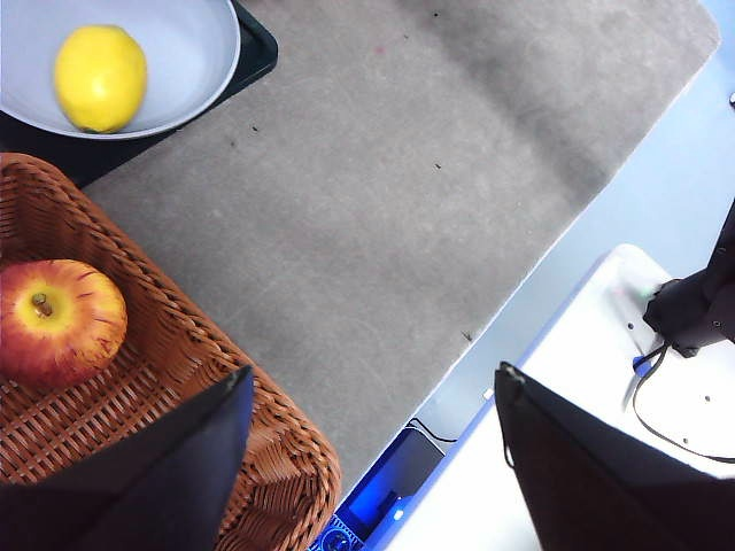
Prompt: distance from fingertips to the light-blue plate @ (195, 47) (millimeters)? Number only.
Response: 416

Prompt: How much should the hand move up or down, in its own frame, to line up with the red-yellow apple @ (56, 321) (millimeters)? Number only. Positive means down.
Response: 47

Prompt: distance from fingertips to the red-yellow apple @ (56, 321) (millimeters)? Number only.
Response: 219

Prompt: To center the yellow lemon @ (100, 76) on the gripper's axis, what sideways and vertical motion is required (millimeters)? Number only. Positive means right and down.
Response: (-188, -74)

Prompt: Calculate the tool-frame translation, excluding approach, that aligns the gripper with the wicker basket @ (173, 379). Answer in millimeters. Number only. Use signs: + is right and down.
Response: (-130, 109)

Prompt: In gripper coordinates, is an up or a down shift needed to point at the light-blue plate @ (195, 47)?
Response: up

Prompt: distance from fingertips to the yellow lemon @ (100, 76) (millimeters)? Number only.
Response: 336

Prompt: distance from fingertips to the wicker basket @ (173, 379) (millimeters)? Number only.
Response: 246

